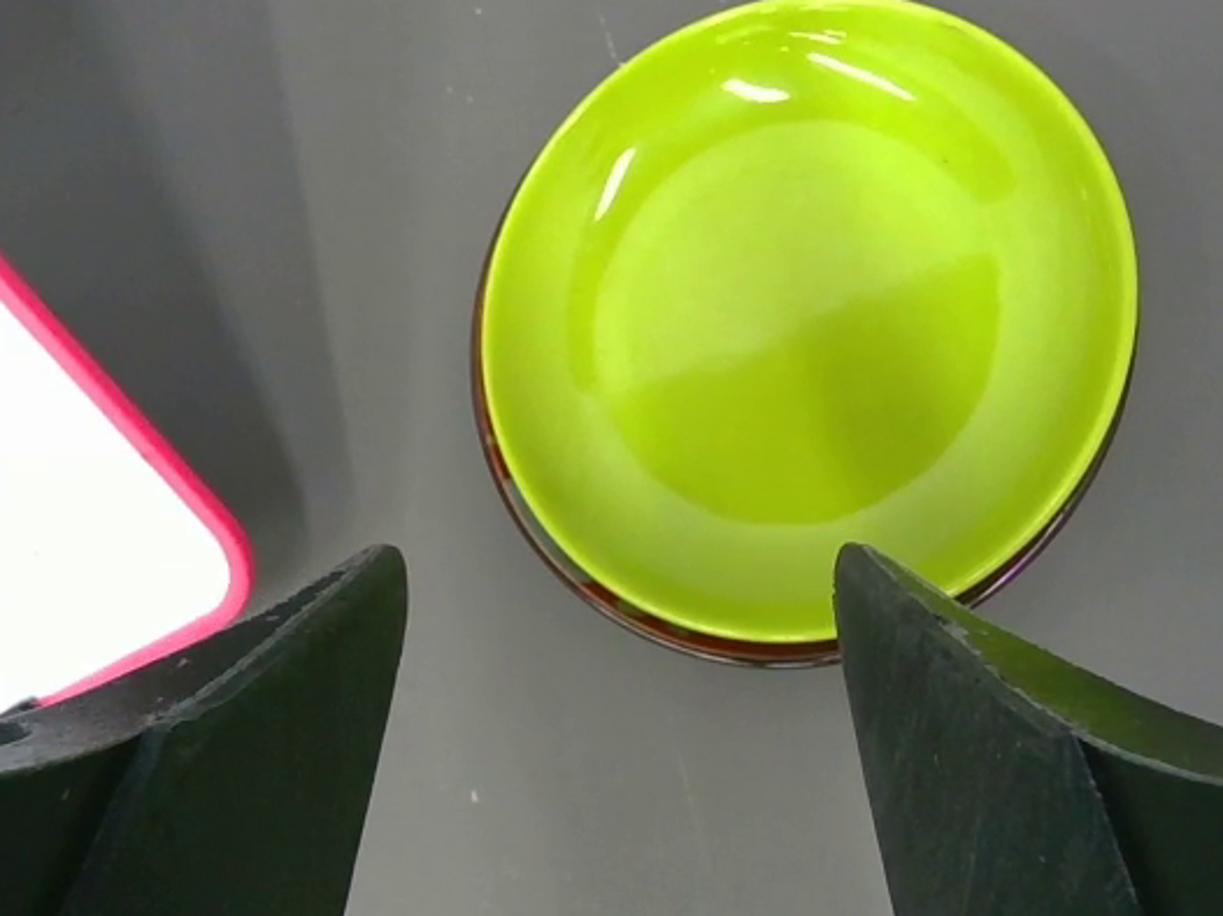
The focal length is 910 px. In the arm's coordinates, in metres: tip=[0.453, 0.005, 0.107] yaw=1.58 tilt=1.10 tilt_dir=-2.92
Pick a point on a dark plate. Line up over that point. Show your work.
Dark plate: pixel (596, 587)
Spot straight below the gripper: (732, 579)
Gap right in the picture ~ -0.034 m
Gap up in the picture ~ -0.001 m
Picture right, in the arm's axes = (cos(yaw), sin(yaw)) = (cos(1.58), sin(1.58)) = (-0.009, 1.000)
Picture up, in the arm's axes = (-sin(yaw), cos(yaw)) = (-1.000, -0.009)
Move = gap right * picture right + gap up * picture up = -0.034 * (-0.009, 1.000) + (-0.001) * (-1.000, -0.009) = (0.001, -0.034) m
Target = tip + move = (0.453, 0.005) + (0.001, -0.034) = (0.454, -0.029) m
Distance to move = sqrt(0.001**2 + (-0.034)**2) = 0.034 m
Lined up before the move (within 0.02 m)? 0.034 >= 0.02, so no
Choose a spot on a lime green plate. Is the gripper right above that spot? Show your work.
Lime green plate: pixel (805, 308)
Spot straight below the gripper: (732, 579)
Gap right in the picture ~ 0.018 m
Gap up in the picture ~ 0.065 m
Picture right, in the arm's axes = (cos(yaw), sin(yaw)) = (cos(1.58), sin(1.58)) = (-0.009, 1.000)
Picture up, in the arm's axes = (-sin(yaw), cos(yaw)) = (-1.000, -0.009)
Move = gap right * picture right + gap up * picture up = 0.018 * (-0.009, 1.000) + 0.065 * (-1.000, -0.009) = (-0.065, 0.017) m
Target = tip + move = (0.453, 0.005) + (-0.065, 0.017) = (0.388, 0.022) m
Distance to move = sqrt((-0.065)**2 + 0.017**2) = 0.067 m
Lined up (within 0.02 m)? 0.067 >= 0.02, so no
